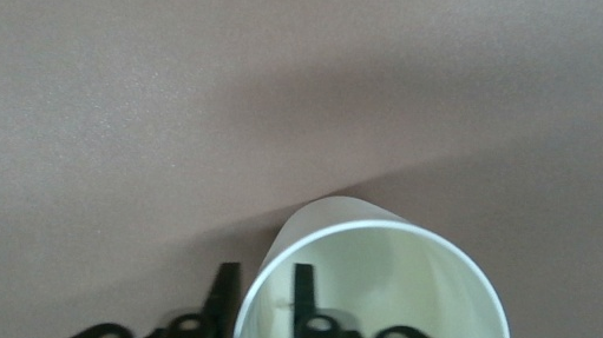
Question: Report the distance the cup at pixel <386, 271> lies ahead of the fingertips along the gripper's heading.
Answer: 37 millimetres

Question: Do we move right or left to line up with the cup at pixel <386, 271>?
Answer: Right

